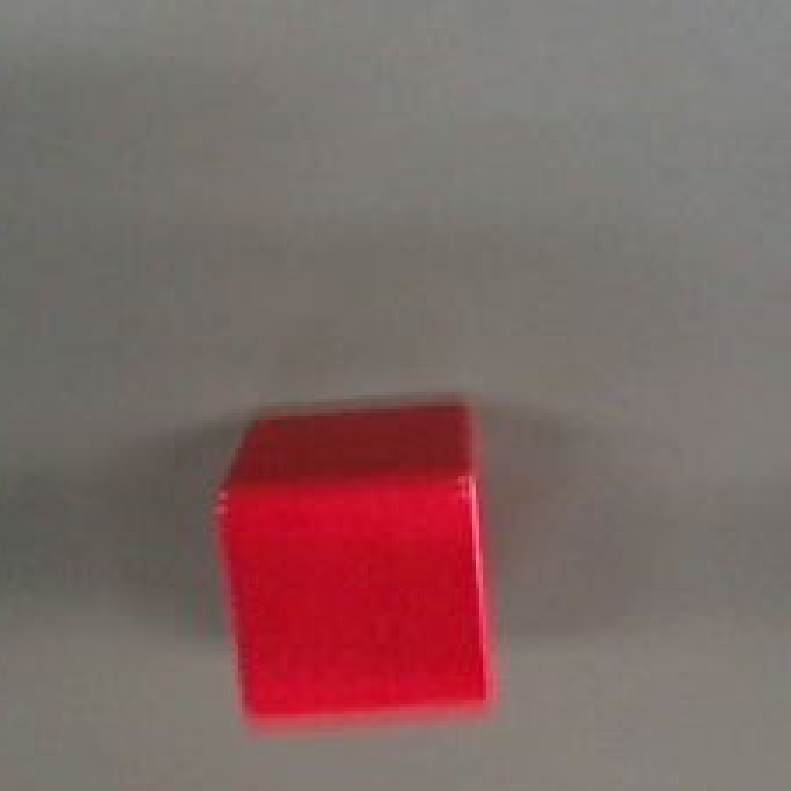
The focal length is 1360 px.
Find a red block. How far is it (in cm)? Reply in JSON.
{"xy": [348, 509], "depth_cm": 25.3}
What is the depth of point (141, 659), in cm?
31.5
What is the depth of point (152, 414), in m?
0.299
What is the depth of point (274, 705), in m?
0.265
